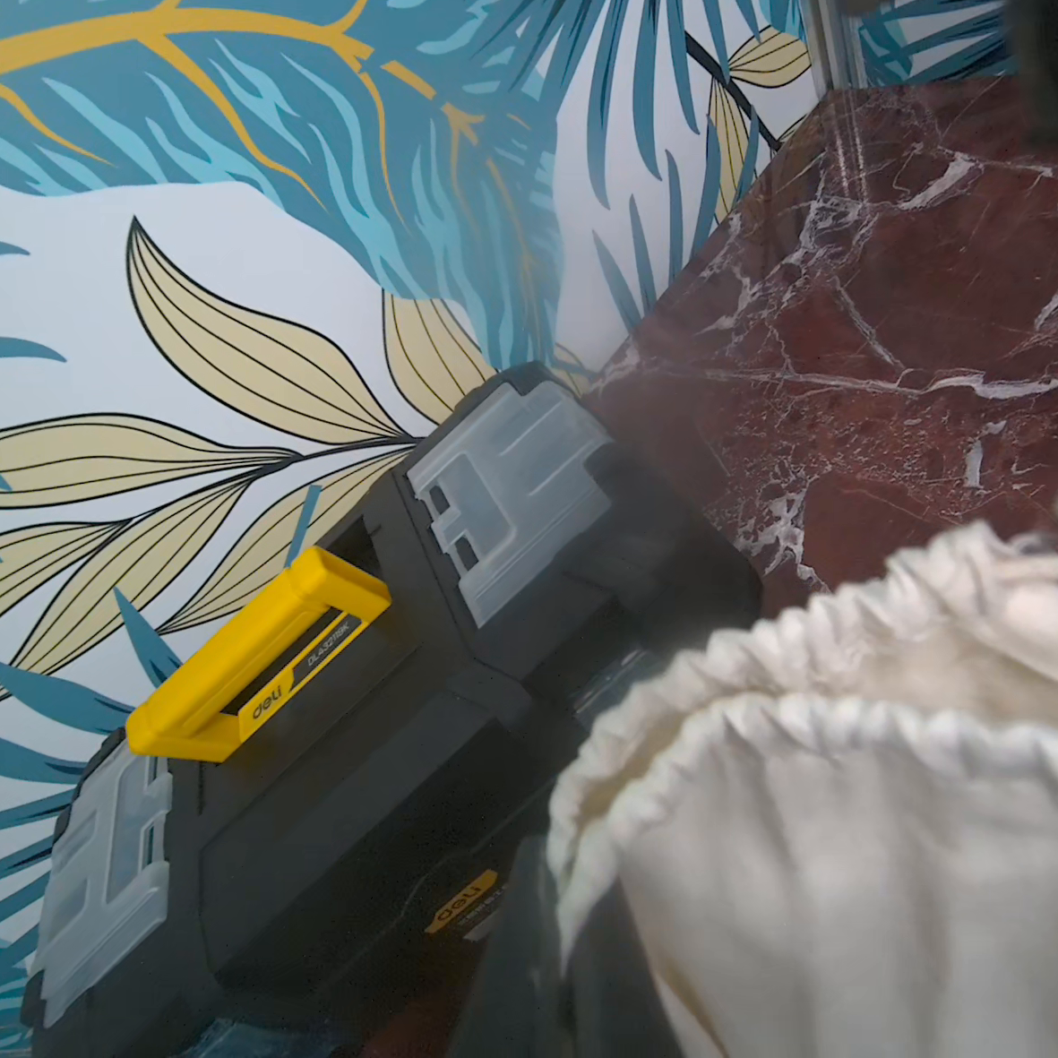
**Question:** What distance separates the yellow handle from the camera?
**Answer:** approximately 28.5cm

**Question:** Check the length of the yellow handle.
**Answer:** approximately 12.5cm

